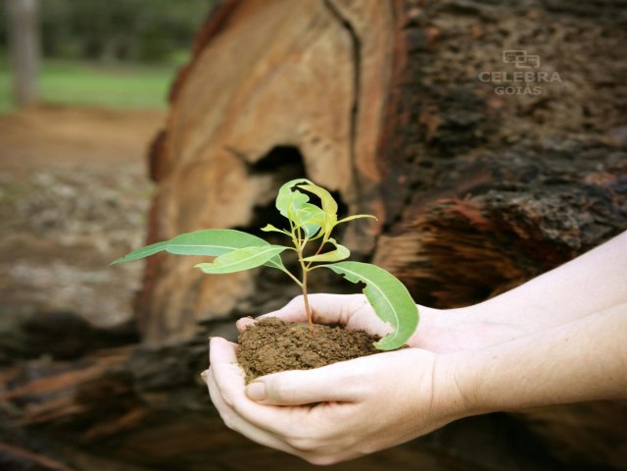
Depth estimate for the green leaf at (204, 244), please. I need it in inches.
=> roughly 27.6 inches
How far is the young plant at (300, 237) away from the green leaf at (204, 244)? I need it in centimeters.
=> roughly 6.1 centimeters
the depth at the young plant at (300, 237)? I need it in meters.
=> roughly 0.698 meters
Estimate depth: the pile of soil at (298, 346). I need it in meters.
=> roughly 0.691 meters
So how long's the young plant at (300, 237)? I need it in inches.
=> roughly 7.3 inches
